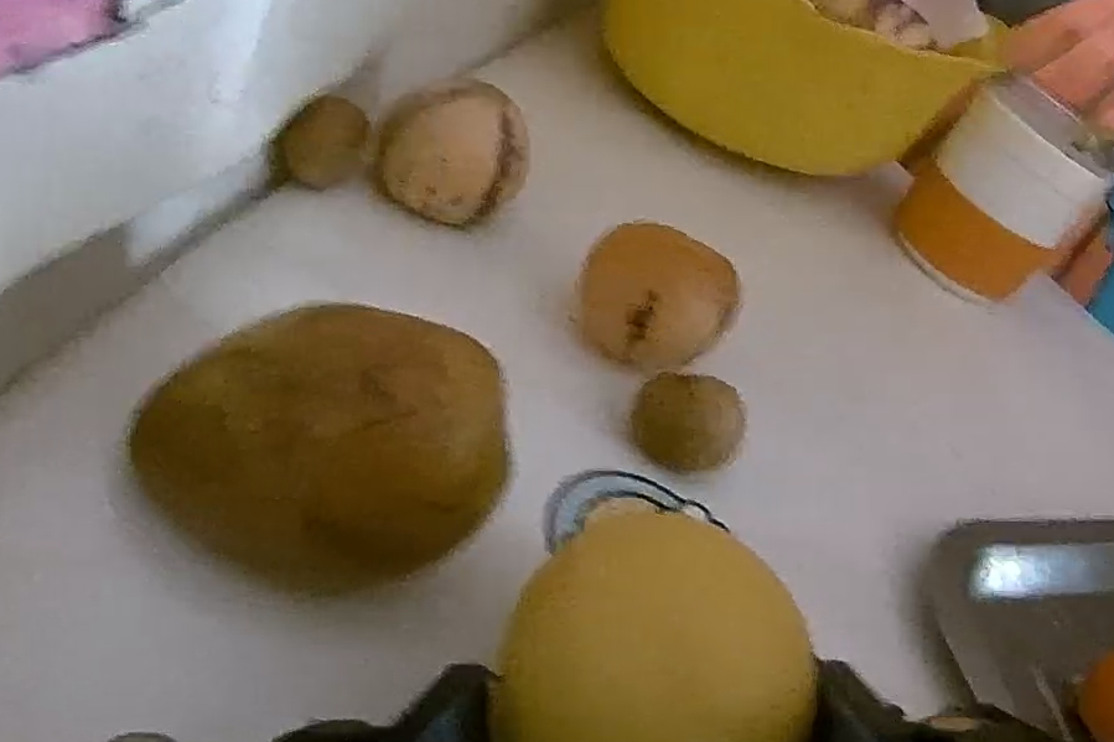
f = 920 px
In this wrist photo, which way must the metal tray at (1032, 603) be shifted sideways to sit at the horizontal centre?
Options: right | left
left
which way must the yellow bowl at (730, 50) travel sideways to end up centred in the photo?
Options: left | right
left
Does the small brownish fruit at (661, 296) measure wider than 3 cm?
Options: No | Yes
Yes
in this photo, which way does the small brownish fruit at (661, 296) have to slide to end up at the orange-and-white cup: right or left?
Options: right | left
right
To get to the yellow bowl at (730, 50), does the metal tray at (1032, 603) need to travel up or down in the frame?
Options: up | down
up
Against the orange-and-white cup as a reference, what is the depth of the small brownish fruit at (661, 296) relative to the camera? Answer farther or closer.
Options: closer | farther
closer
